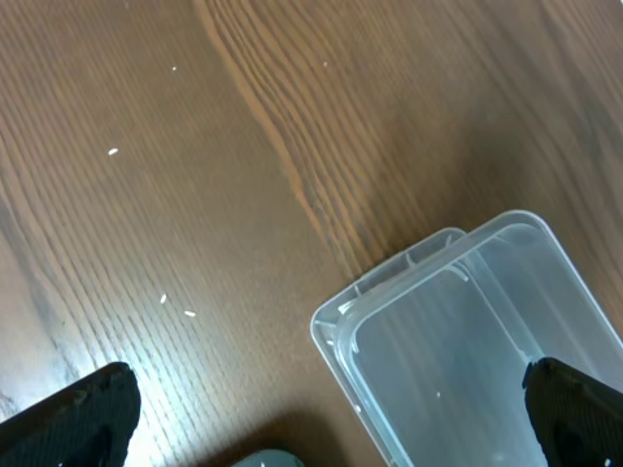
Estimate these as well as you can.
What is the depth value of the surface at x=476, y=286?
=> Approximately 32.1 centimeters.
what is distance of the surface at x=195, y=134 to the camera
=> Approximately 32.4 centimeters.
Estimate the distance from the camera to the surface at x=575, y=184.
=> Approximately 35.0 centimeters.
Checking: how far is the surface at x=360, y=436 from my camera right now?
=> Approximately 30.1 centimeters.
Estimate the camera's range to the surface at x=348, y=186.
=> Approximately 32.9 centimeters.
